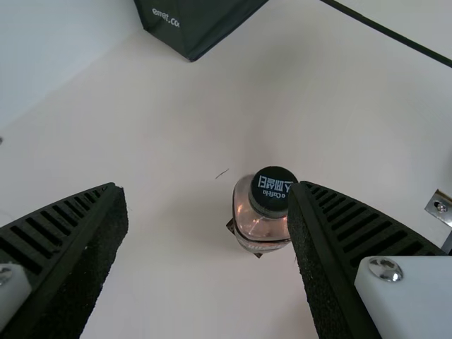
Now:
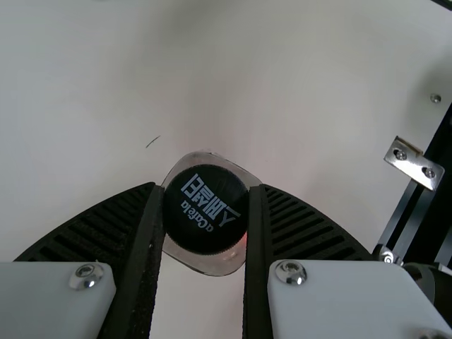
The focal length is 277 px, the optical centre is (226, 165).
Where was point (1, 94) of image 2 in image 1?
[109, 126]
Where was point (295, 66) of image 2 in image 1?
[344, 122]
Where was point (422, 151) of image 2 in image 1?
out of view
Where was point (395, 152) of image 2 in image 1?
[436, 204]
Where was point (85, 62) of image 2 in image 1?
[173, 107]
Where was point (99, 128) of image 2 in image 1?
[179, 159]
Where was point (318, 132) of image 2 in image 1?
[363, 179]
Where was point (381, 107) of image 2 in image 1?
[421, 163]
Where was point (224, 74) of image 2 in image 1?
[283, 124]
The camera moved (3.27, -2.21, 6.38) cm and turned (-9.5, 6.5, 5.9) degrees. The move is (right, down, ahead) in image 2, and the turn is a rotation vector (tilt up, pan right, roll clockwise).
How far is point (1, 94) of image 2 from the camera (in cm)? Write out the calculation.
Match in image 1: (109, 126)
Lens distortion: small
With the camera's turn undone = (109, 126) rotated by (9.5, -6.5, -5.9) degrees = (59, 89)
Shift in x = 59 − 1 = 58 px
Pixels from centre = 59 − 226 = -167 px
Depth = (focal length × move right − pixels from centre × move ahead) / shift = (277 × 3.27 − (-167) × 6.38) / 58 = (905.79 − (-1065.46)) / 58 = 1971.25 / 58 = 34.0 cm
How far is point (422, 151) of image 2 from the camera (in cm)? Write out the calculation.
Match in image 1: out of view, so can't triangulate
Depth ≈ 34.0 cm
